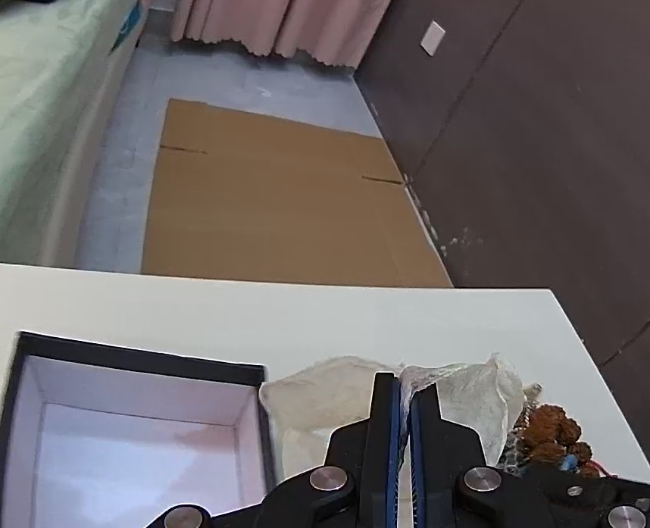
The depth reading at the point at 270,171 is one hundred thirteen centimetres.
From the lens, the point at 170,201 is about ninety-five centimetres away.
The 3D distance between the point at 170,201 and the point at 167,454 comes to eighty-three centimetres.
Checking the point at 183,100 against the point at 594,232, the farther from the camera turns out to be the point at 183,100.
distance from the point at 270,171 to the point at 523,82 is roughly sixty-three centimetres
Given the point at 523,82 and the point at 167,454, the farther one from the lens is the point at 523,82.
